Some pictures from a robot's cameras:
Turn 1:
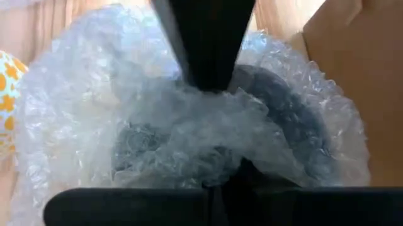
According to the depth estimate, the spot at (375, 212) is 1.5 inches from the camera.
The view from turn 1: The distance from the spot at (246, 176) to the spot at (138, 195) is 1.6 inches.
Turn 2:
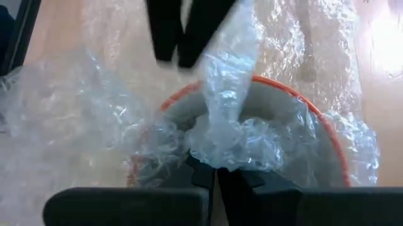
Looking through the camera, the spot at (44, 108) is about 6.6 inches away.
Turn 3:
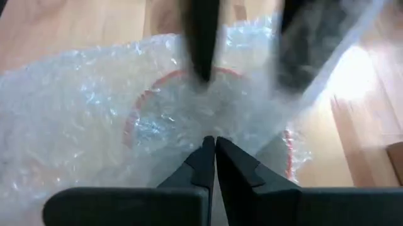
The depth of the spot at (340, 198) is 1.4 inches.
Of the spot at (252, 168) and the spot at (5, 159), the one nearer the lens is the spot at (252, 168).
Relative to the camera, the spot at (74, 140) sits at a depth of 7.1 inches.
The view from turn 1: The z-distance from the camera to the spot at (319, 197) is 1.4 inches.
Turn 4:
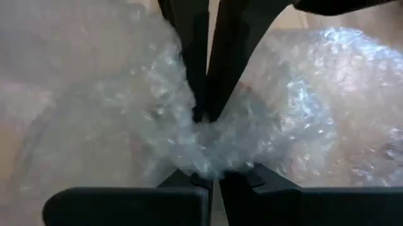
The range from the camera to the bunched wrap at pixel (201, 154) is 3.3 inches.
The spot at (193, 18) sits 3.2 inches from the camera.
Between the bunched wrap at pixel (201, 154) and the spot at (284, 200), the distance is 1.8 inches.
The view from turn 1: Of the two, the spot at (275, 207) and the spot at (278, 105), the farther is the spot at (278, 105).
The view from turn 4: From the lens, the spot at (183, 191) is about 1.4 inches away.
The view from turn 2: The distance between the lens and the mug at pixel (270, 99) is 3.8 inches.
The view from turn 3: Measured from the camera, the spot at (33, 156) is 6.5 inches away.
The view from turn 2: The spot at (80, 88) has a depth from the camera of 6.9 inches.
